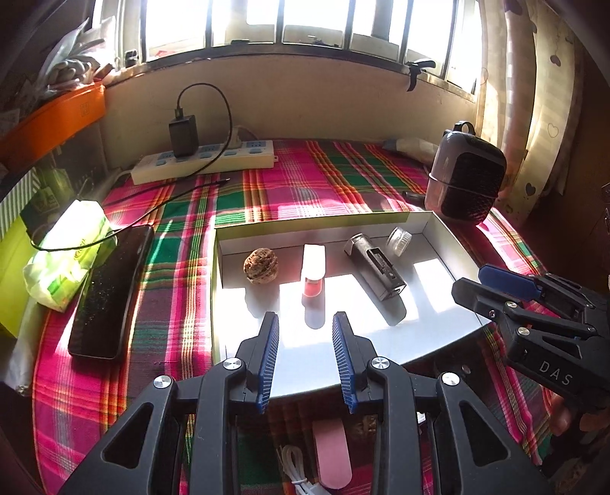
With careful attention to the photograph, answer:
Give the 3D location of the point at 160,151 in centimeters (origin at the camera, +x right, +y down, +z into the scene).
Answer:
(-31.2, -23.2, 39.9)

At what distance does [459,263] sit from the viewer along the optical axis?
8.46 inches

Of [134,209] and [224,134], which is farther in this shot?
[224,134]

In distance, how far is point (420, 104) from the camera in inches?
17.11

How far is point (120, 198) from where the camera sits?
0.960 feet

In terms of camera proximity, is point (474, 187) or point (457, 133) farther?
point (474, 187)

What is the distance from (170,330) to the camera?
0.165 m

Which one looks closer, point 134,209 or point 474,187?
point 474,187

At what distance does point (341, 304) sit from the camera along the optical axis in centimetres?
19.5

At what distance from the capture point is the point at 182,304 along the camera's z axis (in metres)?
0.183

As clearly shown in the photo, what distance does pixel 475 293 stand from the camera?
121mm

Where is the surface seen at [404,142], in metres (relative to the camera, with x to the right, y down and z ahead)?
(0.219, -0.256, 0.438)

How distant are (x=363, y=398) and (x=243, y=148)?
38.9 centimetres

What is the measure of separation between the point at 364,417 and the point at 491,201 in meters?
0.326

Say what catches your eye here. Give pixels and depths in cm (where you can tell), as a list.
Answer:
- small white round cap (399,241): 22.1 cm
- green tissue pack (65,256)
- shallow white box (229,244): 21.2 cm
- black phone (111,289): 16.8 cm
- pink case (332,453): 9.9 cm
- black charger (183,136): 30.7 cm

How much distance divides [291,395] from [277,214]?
0.680 feet

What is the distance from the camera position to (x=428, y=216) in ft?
0.821

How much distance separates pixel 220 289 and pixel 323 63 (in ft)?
1.525
